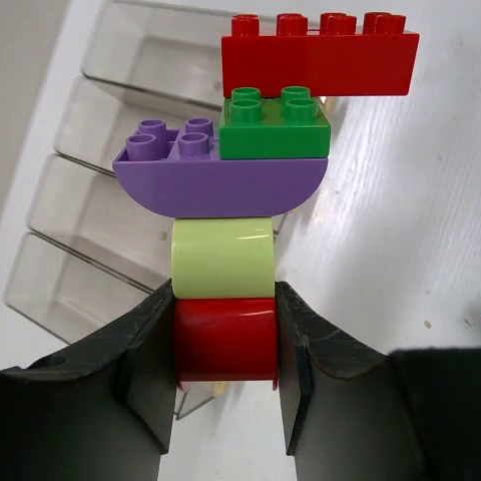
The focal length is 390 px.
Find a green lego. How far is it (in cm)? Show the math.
Pixel: (285, 127)
Endpoints: (219, 123), (327, 121)
Apparent size = sqrt((327 - 219)^2 + (123 - 121)^2) = 108 px
Actual size: about 3.1 cm
Distance from the camera = focal length * actual size / apparent size = 390 * 3.1 / 108 = 11.2 cm
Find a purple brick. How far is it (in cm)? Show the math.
Pixel: (189, 182)
Endpoints: (113, 169), (326, 166)
Apparent size = sqrt((326 - 113)^2 + (169 - 166)^2) = 213 px
Actual size: about 6.2 cm
Distance from the camera = focal length * actual size / apparent size = 390 * 6.2 / 213 = 11.4 cm
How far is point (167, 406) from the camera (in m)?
0.110
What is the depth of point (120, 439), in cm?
7.0
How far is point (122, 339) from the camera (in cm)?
8.9
